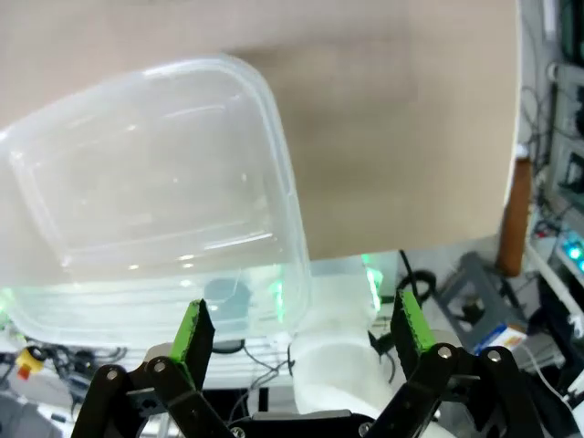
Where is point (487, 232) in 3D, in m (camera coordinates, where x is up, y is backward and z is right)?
(-0.007, -0.331, 0.221)

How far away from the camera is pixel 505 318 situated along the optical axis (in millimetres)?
1150

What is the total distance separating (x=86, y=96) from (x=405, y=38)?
28.0 cm

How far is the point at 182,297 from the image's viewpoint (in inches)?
14.42

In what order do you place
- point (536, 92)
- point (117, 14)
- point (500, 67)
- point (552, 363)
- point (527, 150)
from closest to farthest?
1. point (117, 14)
2. point (500, 67)
3. point (536, 92)
4. point (527, 150)
5. point (552, 363)

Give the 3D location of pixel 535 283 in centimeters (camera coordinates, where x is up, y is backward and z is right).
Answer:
(-34.8, -160.3, 146.5)

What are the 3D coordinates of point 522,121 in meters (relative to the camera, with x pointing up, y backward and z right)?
(0.429, -1.091, 0.950)

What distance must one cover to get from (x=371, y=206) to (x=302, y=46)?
159mm

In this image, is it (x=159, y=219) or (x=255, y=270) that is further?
(x=255, y=270)

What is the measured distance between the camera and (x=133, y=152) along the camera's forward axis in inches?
10.79

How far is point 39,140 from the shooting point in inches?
10.16

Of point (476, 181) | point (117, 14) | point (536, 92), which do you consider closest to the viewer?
point (117, 14)

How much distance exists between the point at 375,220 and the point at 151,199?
0.720 ft

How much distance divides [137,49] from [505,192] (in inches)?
15.07

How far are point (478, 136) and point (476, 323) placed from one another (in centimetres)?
131.9

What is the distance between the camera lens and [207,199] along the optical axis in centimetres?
30.1

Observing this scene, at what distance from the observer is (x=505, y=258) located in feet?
4.687

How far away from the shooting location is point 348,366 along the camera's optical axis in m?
0.338

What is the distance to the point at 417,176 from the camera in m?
0.294

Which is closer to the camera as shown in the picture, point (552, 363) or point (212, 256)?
point (212, 256)

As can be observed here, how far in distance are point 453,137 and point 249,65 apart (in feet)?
0.626

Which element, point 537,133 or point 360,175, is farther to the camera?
point 537,133

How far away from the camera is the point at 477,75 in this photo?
0.790 feet
